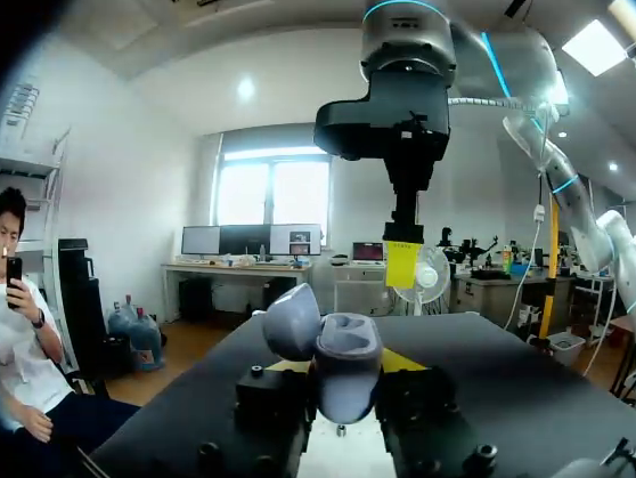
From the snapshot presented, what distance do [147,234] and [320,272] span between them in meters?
2.046

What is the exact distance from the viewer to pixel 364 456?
0.508 ft

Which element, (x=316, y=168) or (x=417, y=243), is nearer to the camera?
(x=417, y=243)

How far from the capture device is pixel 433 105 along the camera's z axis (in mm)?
145

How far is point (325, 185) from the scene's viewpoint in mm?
2969

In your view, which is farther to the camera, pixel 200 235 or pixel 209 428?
pixel 200 235

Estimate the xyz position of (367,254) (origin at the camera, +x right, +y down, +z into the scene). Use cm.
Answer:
(54.4, 17.4, 259.8)

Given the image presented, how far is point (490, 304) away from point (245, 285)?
2.647m

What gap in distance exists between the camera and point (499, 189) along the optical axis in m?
2.459

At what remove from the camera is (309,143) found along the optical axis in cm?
294.0

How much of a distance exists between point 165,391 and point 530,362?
61.3 cm

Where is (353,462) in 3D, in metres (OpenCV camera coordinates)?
(0.026, 0.206, 0.148)

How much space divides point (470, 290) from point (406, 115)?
1670mm

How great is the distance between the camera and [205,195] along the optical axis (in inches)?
118.62

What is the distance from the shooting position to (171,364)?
1469mm

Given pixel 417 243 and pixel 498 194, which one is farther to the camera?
pixel 498 194

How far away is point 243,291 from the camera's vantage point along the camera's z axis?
2.904 meters

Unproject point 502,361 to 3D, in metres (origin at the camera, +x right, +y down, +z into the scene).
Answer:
(0.332, 0.219, 0.298)

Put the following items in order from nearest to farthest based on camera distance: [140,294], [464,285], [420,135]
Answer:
[420,135] < [464,285] < [140,294]

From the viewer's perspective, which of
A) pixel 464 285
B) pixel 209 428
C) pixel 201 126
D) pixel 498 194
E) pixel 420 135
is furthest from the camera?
pixel 201 126

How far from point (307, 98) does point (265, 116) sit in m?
0.642

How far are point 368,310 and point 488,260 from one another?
1497mm

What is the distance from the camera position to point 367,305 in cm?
257.0
